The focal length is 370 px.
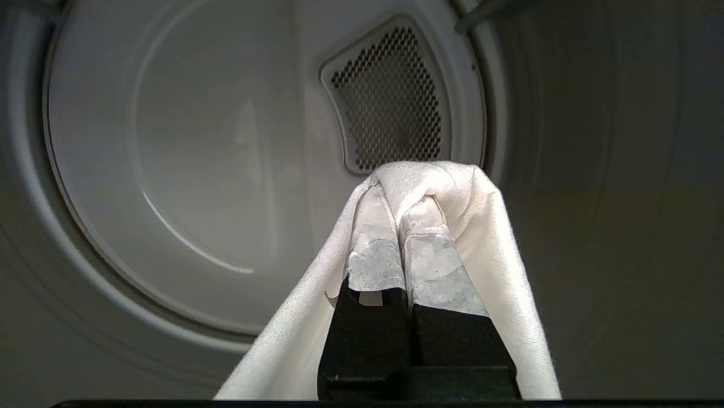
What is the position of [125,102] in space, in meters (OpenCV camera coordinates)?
(-0.323, -0.137, 0.496)

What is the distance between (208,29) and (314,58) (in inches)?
5.70

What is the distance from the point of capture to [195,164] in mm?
537

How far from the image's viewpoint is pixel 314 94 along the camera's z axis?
537 millimetres

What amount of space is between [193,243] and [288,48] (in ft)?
1.021

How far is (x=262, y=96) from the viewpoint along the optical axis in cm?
53.2

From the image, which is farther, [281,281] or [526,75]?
[281,281]

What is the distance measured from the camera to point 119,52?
1.556 ft

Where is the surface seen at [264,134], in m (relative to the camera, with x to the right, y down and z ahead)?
(-0.147, -0.101, 0.542)

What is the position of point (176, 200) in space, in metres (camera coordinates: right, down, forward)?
(-0.273, -0.004, 0.534)

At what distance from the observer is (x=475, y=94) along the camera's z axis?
51.7 centimetres

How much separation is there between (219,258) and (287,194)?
138 millimetres

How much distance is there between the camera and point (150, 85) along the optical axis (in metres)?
0.501

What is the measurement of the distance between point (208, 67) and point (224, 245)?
25.2 centimetres

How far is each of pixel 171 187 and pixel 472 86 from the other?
45.0 cm

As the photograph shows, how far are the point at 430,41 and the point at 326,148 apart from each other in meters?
0.208

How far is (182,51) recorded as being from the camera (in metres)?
0.497

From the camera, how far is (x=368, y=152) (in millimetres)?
557

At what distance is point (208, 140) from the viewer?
21.05 inches
